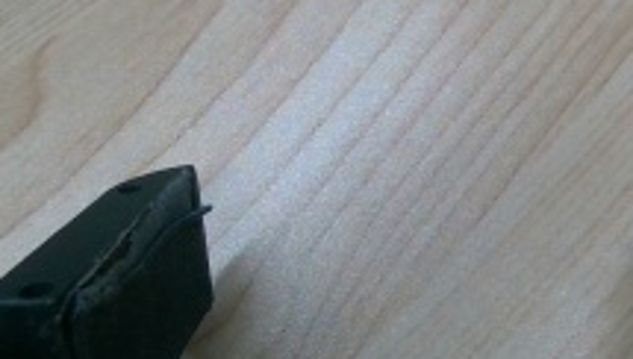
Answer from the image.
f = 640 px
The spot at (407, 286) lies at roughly 10.0 cm from the camera.
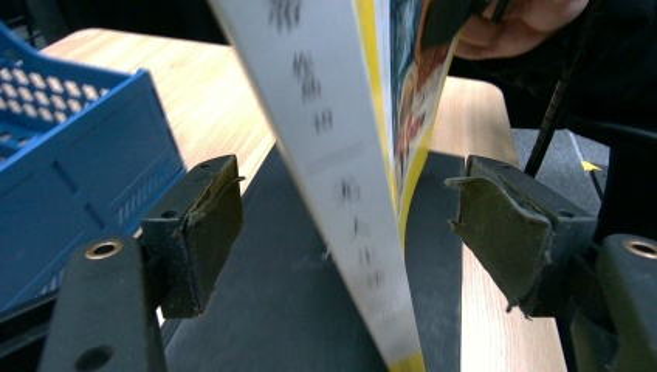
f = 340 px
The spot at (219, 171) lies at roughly 9.1 cm from the camera.
